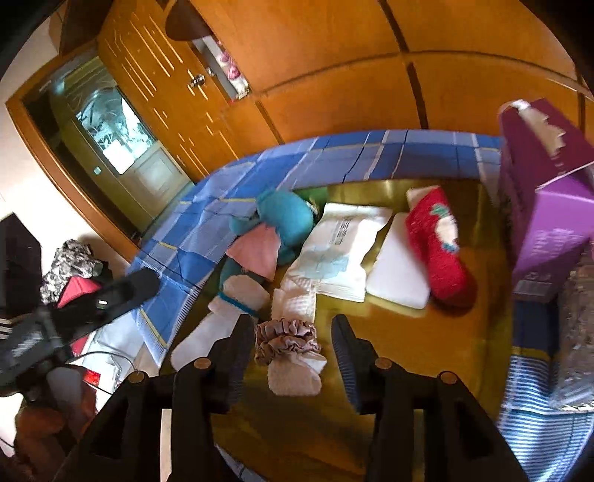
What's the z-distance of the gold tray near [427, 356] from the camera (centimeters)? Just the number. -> 14.3
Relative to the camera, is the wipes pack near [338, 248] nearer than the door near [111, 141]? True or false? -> True.
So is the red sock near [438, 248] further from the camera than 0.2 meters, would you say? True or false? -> False.
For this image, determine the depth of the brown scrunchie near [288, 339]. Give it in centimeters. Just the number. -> 15.9
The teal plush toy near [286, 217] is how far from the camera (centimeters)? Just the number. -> 25.8
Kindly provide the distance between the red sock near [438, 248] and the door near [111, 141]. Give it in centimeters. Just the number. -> 368.7
